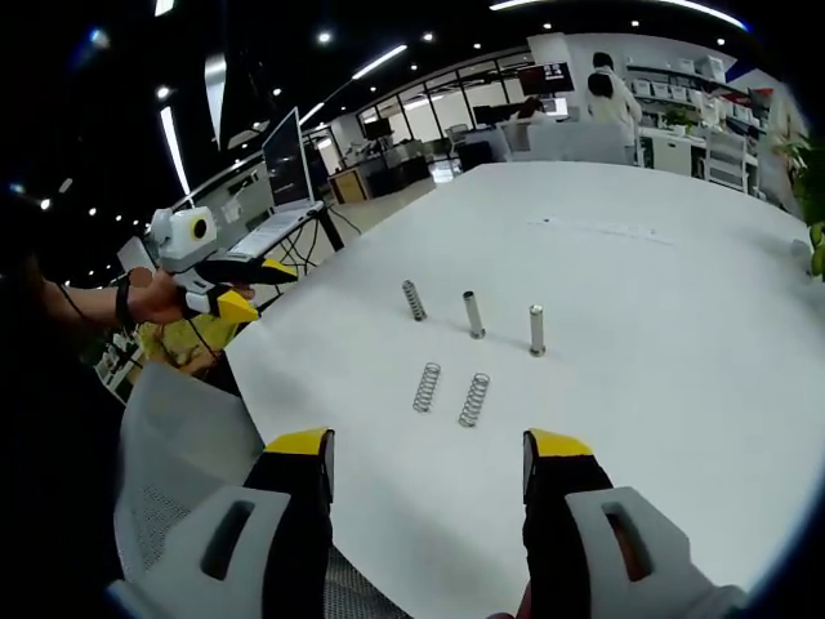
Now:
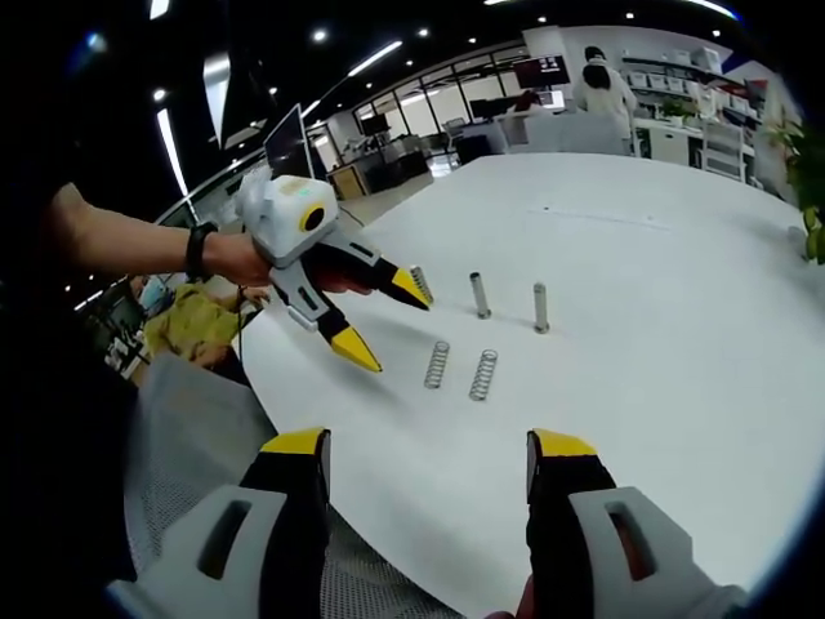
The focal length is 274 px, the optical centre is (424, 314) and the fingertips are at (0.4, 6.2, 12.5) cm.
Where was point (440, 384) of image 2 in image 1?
[429, 408]
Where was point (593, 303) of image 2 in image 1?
[592, 324]
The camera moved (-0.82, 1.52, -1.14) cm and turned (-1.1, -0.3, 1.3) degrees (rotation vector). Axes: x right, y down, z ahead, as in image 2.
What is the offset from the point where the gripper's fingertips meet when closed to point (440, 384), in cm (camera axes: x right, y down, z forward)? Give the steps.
Match in image 1: (429, 408)
Lens distortion: too large to triangulate
Estimated depth ≈ 27.0 cm
Right of the camera ≈ 1.6 cm
Down from the camera ≈ 7.1 cm
From the fingertips = (right, down, depth) - fingertips = (1.6, 7.1, 27.0) - (0.4, 6.2, 12.5) = (1.2, 0.9, 14.5) cm
If I closed now, would that point be between the fingertips? no
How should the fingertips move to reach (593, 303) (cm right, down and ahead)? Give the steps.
Match in image 1: (592, 324)
Lens distortion: too large to triangulate
Estimated depth ≈ 27.5 cm
Right of the camera ≈ 19.7 cm
Down from the camera ≈ -1.3 cm
From the fingertips = (right, down, depth) - fingertips = (19.7, -1.3, 27.5) - (0.4, 6.2, 12.5) = (19.3, -7.5, 15.0) cm
If I closed now, would that point be between the fingertips? no
